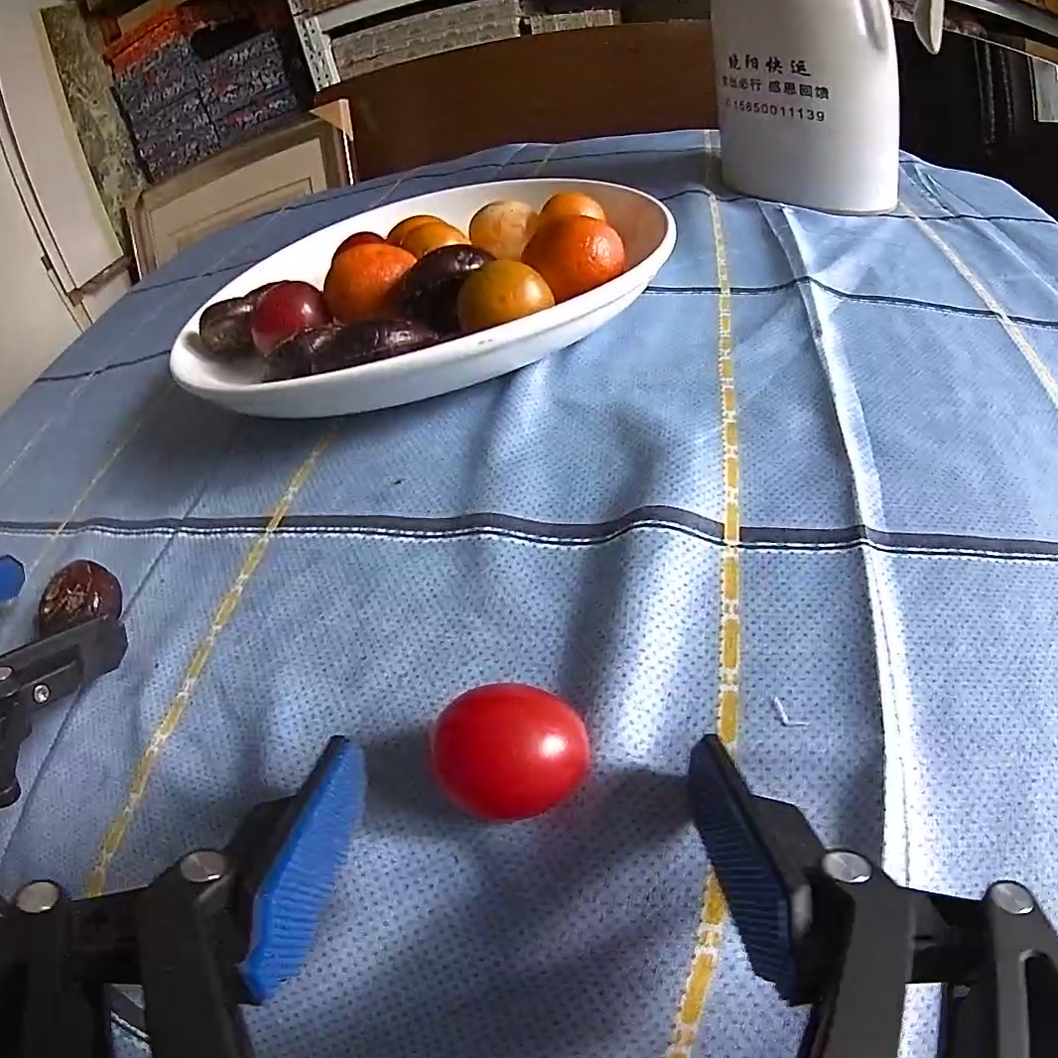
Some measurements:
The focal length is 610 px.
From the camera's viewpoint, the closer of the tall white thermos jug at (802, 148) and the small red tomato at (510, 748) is the small red tomato.
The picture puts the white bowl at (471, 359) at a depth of 193 mm.
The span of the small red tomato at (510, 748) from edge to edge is 31 mm.
